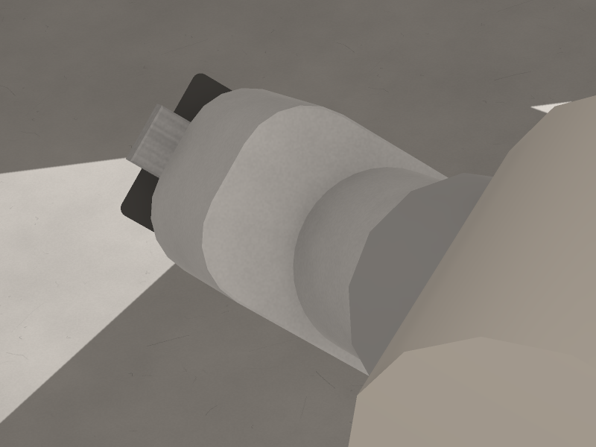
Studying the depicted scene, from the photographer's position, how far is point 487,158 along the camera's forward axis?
0.957 m

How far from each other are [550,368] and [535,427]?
1.5 cm

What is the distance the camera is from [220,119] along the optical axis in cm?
58.6

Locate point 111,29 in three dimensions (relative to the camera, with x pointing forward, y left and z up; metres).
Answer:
(1.072, 0.085, 0.089)

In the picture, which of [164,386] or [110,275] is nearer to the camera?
[164,386]

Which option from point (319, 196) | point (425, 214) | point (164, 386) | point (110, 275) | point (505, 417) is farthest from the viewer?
point (110, 275)

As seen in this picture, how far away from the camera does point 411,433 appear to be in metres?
0.427

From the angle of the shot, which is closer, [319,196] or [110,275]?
[319,196]

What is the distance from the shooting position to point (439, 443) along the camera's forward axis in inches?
16.75

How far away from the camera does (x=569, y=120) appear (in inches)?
18.21

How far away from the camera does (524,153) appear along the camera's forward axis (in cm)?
46.1

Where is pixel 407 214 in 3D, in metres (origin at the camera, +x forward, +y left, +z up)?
(0.501, -0.023, 0.002)

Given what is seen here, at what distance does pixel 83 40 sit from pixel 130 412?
265 millimetres

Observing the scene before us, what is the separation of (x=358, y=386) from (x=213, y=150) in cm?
28.9

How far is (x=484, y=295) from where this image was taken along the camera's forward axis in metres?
0.418

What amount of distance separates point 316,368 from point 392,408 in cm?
43.7

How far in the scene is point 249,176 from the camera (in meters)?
0.559

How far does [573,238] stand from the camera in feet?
1.393

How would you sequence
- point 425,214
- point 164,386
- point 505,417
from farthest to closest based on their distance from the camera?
point 164,386, point 425,214, point 505,417

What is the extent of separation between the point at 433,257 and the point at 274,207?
9.6cm

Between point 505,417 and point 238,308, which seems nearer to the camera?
point 505,417

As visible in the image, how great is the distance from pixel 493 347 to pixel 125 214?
220 mm

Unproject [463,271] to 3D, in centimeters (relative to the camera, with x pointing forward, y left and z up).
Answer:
(43.0, -3.0, -0.9)
